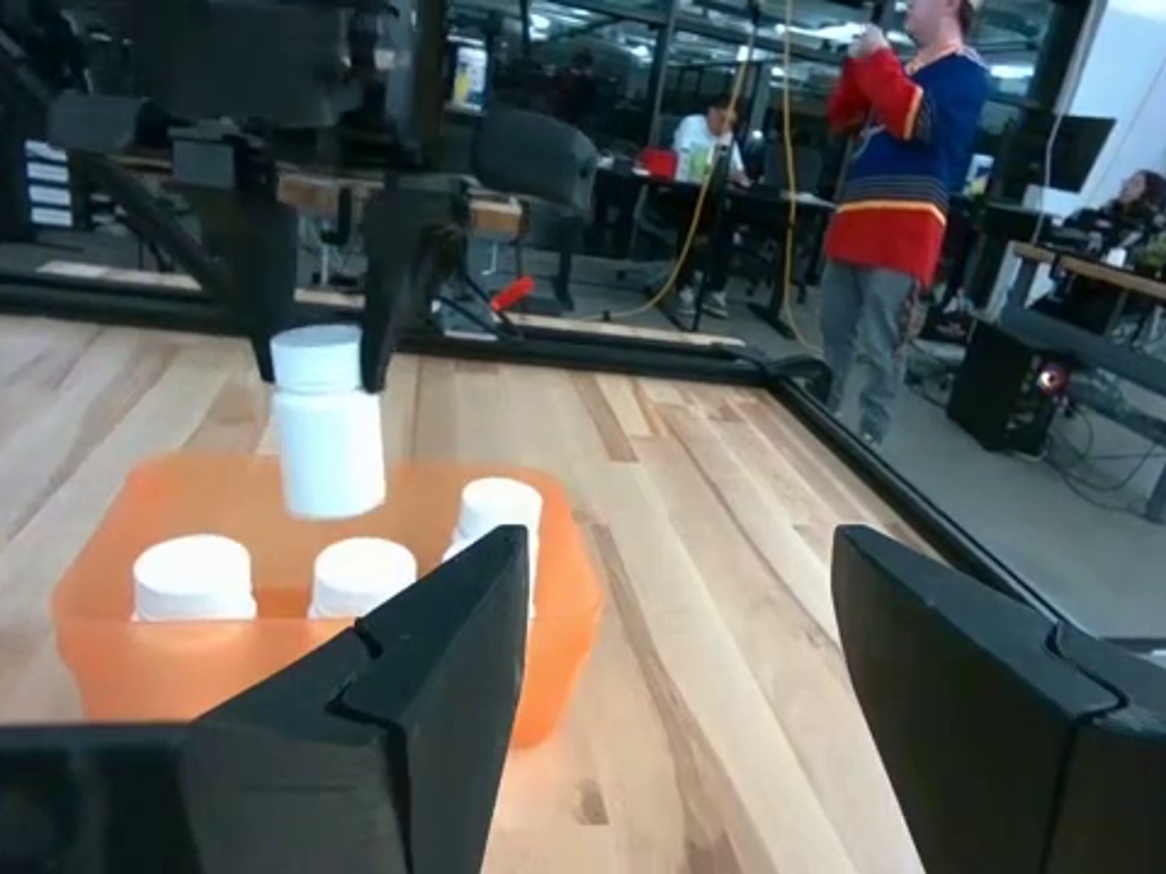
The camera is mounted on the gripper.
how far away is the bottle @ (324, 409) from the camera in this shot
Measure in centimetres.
29.7 cm
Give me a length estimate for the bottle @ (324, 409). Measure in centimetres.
7.5 cm
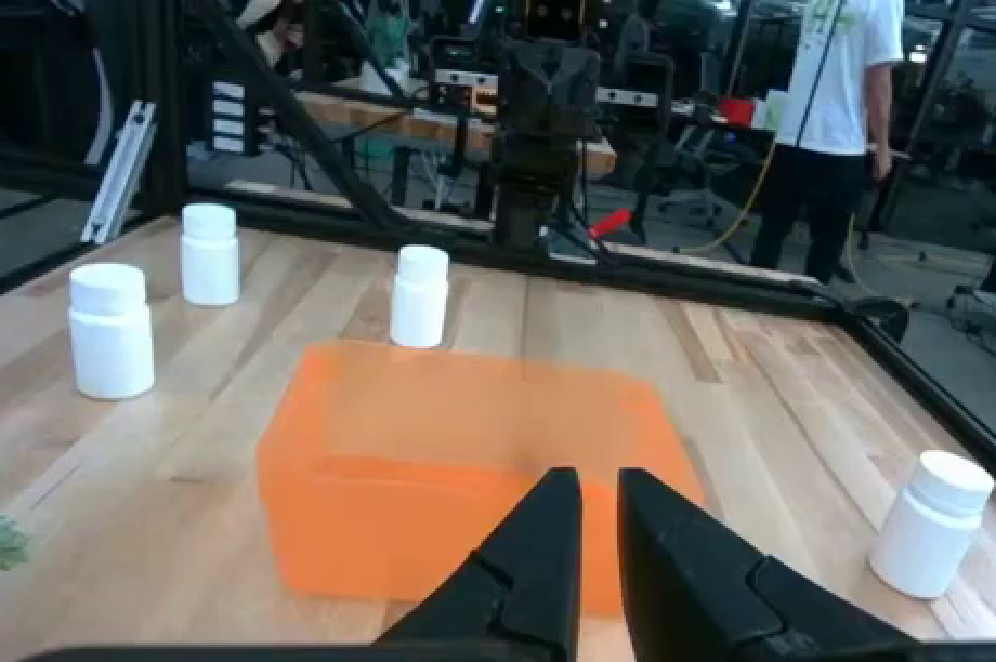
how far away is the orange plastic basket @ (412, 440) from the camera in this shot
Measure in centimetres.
39.7 cm
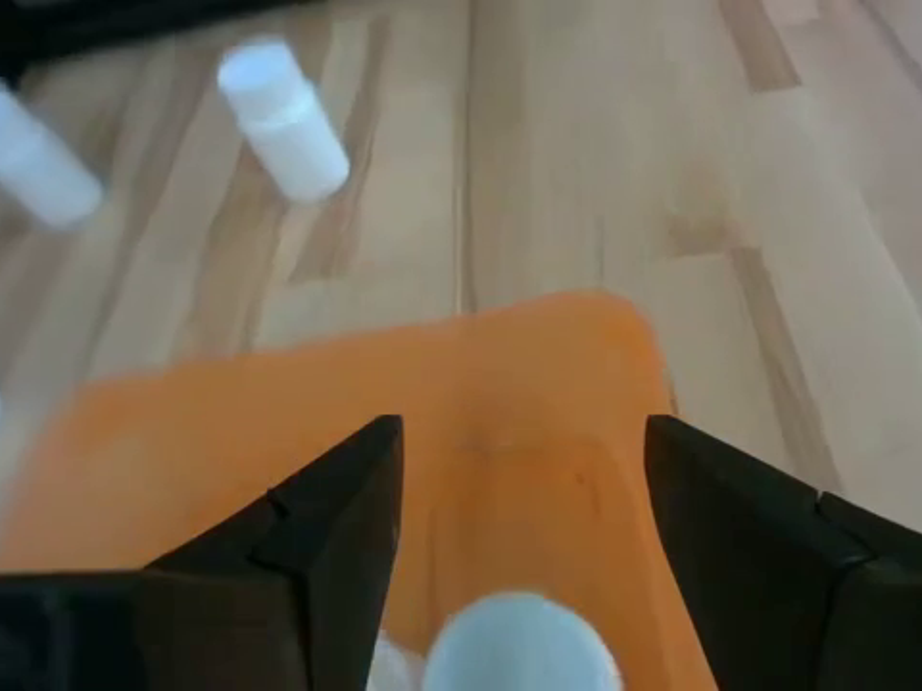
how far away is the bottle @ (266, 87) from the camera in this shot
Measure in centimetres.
28.4 cm
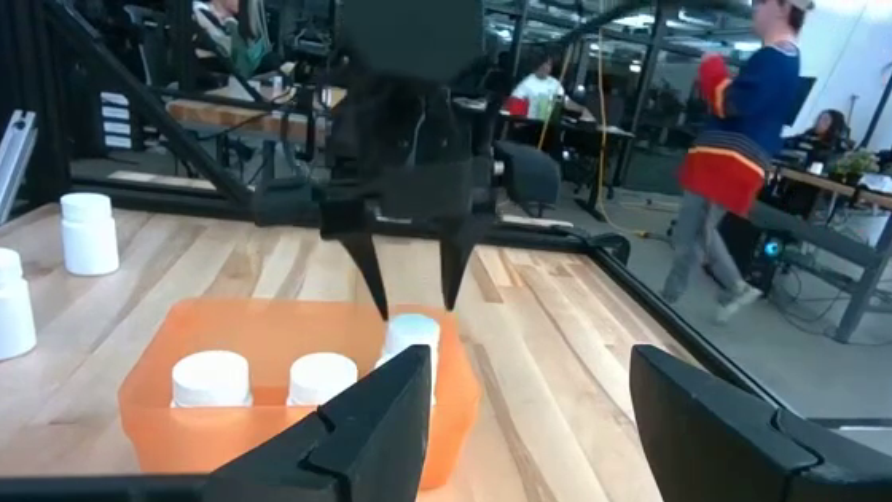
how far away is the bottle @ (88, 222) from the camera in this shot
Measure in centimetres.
47.0 cm
